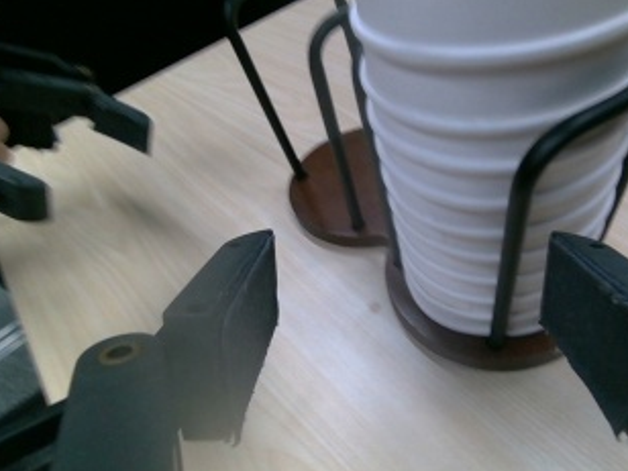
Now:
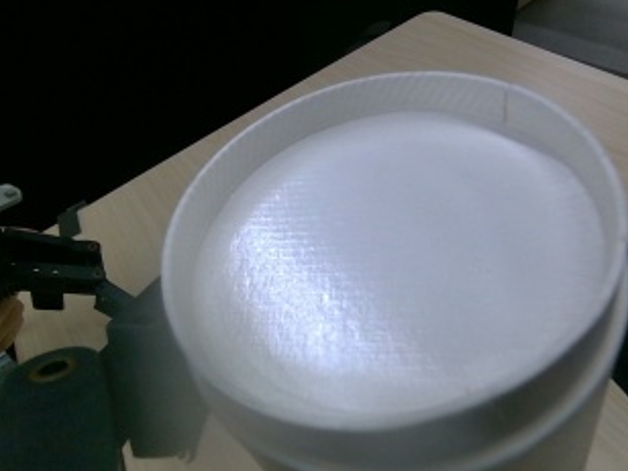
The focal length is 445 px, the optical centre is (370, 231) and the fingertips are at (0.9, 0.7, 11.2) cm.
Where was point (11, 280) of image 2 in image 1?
out of view
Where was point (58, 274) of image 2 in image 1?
[45, 82]
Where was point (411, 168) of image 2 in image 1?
out of view
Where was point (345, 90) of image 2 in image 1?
out of view
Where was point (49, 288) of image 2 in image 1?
[36, 104]
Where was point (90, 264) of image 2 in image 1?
[82, 79]
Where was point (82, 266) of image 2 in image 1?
[72, 78]
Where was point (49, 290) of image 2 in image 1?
[36, 107]
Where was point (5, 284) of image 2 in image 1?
out of view
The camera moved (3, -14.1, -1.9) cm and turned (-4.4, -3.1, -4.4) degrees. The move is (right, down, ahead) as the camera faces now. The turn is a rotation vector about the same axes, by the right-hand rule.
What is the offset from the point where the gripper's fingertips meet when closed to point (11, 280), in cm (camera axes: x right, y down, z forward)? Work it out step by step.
Match in image 1: out of view, so can't triangulate
Estimated depth: about 25.9 cm
Right of the camera: about -21.2 cm
Down from the camera: about 2.9 cm
Offset = (right, down, depth) - fingertips = (-21.2, 2.9, 25.9) - (0.9, 0.7, 11.2) = (-22.1, 2.2, 14.7) cm
Would closing now pinch that exact spot? no
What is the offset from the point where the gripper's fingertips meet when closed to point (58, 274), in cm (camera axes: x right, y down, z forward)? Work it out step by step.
Match in image 1: (45, 82)
Lens distortion: small
Without the rotation = (45, 82) rotated by (4.4, 3.1, 4.4) degrees = (85, 25)
Disparity in y = 25 - 274 = -249 px
Pixels from centre = 25 - 231 = -206 px
Depth = (focal length * move down - pixels from centre * move ahead) / disparity = (445 * (-14.1) - (-206) * (-1.9)) / (-249) = (-6274.5 - 391.4) / (-249) = -6665.9 / (-249) = 26.8 cm
Right of the camera: about -19.0 cm
Down from the camera: about 2.6 cm
Offset = (right, down, depth) - fingertips = (-19.0, 2.6, 26.8) - (0.9, 0.7, 11.2) = (-19.9, 1.9, 15.6) cm
Would closing now pinch that exact spot? no
